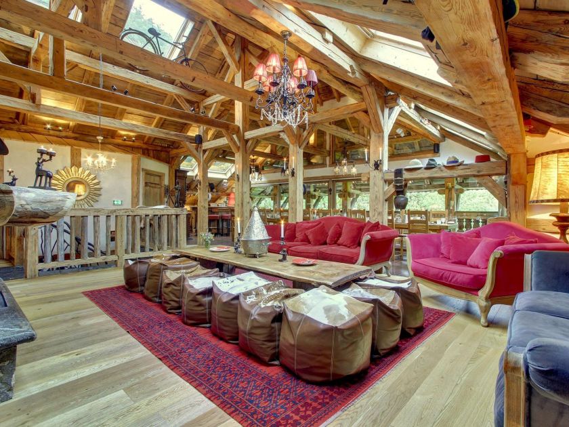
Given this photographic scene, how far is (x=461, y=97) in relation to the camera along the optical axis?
3.28 meters

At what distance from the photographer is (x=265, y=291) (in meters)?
2.14

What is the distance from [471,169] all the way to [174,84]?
22.9 feet

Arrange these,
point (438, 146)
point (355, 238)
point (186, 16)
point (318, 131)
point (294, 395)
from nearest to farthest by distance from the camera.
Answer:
point (294, 395) < point (355, 238) < point (186, 16) < point (438, 146) < point (318, 131)

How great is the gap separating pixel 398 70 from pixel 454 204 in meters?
6.38

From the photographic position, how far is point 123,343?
6.94ft

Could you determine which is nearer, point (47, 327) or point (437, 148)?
point (47, 327)

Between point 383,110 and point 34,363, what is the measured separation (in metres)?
5.34

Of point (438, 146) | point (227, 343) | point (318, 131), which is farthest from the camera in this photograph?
point (318, 131)

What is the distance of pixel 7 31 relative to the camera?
17.0 ft

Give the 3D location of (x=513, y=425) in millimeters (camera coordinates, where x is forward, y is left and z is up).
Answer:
(855, -693, -642)

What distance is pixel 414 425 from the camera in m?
1.32

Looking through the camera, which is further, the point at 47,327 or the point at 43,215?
the point at 47,327

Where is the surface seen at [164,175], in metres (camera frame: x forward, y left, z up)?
(9.93, 4.12, 1.30)

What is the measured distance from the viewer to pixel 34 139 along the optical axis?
721cm

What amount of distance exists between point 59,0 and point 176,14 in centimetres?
204

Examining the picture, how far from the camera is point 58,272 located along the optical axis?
452cm

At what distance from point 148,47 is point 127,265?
551 cm

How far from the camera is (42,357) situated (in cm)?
193

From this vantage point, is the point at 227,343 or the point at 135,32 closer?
the point at 227,343

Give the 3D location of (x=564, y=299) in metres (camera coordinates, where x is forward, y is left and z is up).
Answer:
(1.72, -1.70, -0.52)

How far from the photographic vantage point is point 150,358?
1.91 metres

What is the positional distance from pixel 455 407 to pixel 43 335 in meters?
2.87
